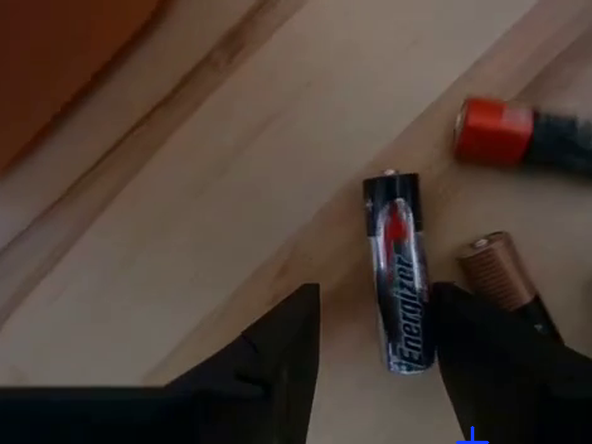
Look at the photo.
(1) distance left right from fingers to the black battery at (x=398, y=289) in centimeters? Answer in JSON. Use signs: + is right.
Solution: {"right_cm": 0.6}
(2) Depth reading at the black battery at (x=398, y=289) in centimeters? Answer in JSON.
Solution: {"value_cm": 10.2}
